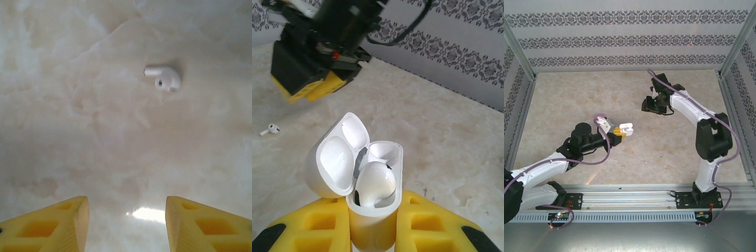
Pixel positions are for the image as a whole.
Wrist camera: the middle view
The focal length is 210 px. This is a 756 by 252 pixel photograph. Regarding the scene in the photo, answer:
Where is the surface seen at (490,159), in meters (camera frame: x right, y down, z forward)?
(0.225, 0.068, 0.419)

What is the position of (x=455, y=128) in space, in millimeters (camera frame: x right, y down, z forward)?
(179, 5, 479)

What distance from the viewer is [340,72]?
26.2 centimetres

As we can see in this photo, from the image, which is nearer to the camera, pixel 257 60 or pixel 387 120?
pixel 387 120

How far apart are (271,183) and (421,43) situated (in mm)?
597

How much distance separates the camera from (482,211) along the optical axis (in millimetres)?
322

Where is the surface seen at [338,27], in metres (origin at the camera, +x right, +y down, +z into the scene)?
(-0.039, -0.097, 0.202)

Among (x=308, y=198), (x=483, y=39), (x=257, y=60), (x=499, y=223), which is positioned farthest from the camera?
(x=483, y=39)

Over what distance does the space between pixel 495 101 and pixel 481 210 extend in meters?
0.436

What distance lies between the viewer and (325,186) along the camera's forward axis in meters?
0.069

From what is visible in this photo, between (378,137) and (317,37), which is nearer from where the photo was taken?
(317,37)

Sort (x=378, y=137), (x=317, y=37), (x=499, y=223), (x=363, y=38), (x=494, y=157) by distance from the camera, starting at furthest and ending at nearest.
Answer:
(x=494, y=157) > (x=378, y=137) > (x=499, y=223) > (x=363, y=38) > (x=317, y=37)

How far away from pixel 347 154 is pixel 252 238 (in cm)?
21.9

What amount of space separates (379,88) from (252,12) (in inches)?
15.72

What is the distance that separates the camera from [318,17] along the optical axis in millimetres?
206

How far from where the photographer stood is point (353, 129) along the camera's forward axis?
0.112 m

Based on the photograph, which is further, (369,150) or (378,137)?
(378,137)

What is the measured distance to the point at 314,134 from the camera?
36.8 cm

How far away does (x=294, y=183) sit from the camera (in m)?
0.289

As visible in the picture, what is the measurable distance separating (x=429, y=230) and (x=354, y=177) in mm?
34

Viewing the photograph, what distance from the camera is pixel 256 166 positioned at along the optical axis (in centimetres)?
29.5

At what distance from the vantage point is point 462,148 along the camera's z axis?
428mm

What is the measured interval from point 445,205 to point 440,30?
0.523 metres
